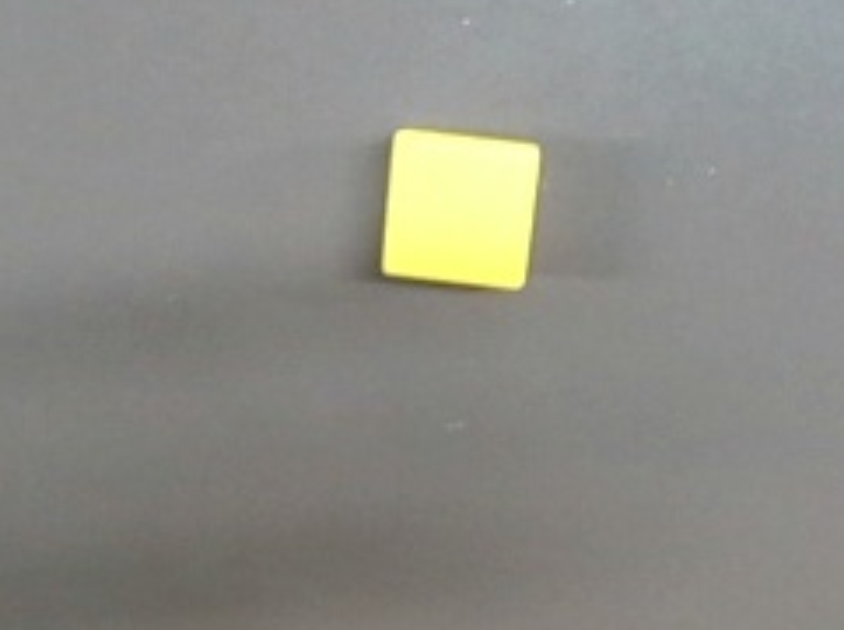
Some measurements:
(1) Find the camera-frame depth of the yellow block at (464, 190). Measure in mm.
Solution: About 476 mm
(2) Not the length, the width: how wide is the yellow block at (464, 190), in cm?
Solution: About 5.0 cm
